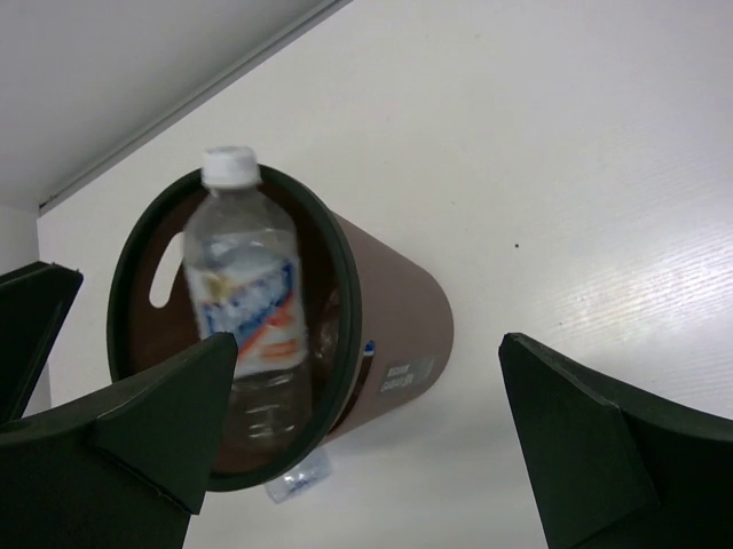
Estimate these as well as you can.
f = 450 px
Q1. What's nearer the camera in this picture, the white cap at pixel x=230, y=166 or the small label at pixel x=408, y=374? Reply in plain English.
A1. Of the white cap at pixel x=230, y=166 and the small label at pixel x=408, y=374, the camera is closer to the white cap.

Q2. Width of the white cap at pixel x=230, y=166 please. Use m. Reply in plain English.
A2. A grasp on the white cap at pixel x=230, y=166 requires a jaw opening of about 0.030 m.

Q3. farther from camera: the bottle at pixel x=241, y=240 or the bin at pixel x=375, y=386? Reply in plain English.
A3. Depth comparison of the bottle at pixel x=241, y=240 and the bin at pixel x=375, y=386: the farther is the bin.

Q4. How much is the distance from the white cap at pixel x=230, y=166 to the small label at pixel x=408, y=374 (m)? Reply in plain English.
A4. The segment joining the white cap at pixel x=230, y=166 and the small label at pixel x=408, y=374 has a length of 0.198 m.

